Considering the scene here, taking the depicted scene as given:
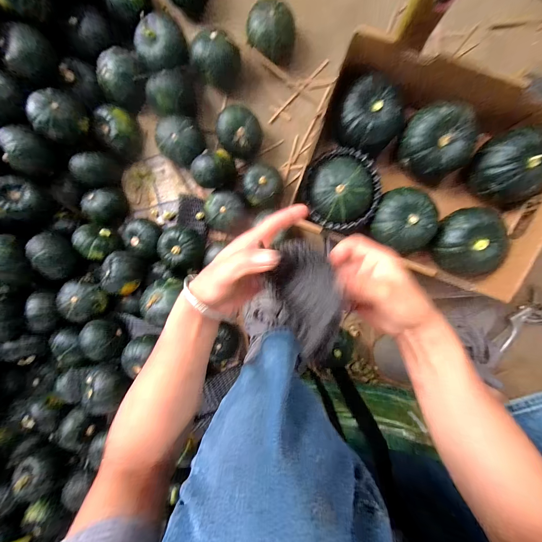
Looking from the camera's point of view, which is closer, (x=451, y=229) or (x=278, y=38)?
(x=451, y=229)

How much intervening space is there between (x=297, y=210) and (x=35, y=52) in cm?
54.7

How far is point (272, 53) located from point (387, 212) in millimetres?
375

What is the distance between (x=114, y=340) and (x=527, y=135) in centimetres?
76.0

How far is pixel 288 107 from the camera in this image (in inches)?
19.13

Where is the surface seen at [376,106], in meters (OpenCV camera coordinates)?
(0.145, -0.227, 0.319)

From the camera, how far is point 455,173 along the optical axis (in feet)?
1.234

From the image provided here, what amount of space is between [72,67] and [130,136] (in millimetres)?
136

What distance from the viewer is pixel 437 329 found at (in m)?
0.233

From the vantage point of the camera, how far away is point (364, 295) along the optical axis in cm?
22.8

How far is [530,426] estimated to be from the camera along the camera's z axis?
1.007 feet

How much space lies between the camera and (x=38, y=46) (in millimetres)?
396

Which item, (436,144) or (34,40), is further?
(34,40)

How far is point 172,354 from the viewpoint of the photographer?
0.249m

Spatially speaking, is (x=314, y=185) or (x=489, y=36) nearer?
(x=314, y=185)

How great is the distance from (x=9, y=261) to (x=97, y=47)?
1.465ft

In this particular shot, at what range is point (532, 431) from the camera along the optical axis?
303 millimetres

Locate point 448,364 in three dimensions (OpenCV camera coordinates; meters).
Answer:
(0.177, 0.093, 0.231)

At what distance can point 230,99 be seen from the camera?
50.1 cm

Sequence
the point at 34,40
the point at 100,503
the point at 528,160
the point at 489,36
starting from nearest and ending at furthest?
the point at 100,503, the point at 528,160, the point at 34,40, the point at 489,36

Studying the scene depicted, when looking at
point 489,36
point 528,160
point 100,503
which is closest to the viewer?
point 100,503

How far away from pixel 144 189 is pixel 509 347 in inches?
34.95

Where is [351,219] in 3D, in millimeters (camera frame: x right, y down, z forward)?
(123, -79, 353)
